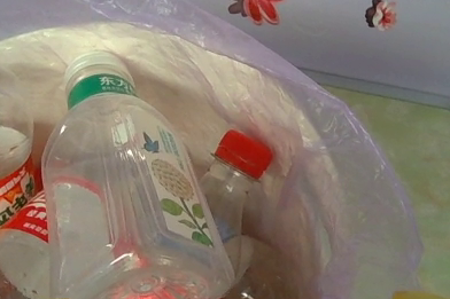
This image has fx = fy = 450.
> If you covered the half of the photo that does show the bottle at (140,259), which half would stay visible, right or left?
Right
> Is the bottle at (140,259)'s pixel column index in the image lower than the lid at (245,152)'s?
Yes
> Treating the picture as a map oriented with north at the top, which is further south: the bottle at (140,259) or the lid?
The bottle
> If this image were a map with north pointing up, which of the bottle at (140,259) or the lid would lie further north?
The lid
